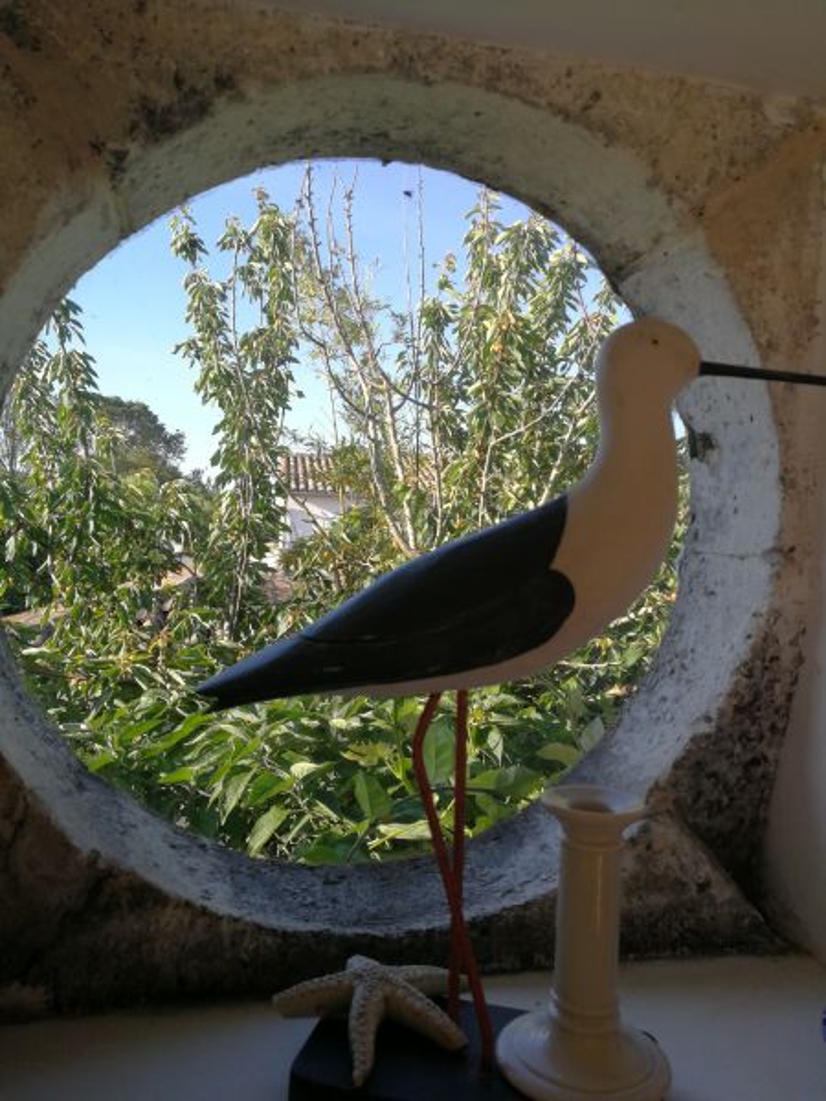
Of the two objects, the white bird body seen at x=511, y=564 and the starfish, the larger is the white bird body.
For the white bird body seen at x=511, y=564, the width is 7.4 centimetres.
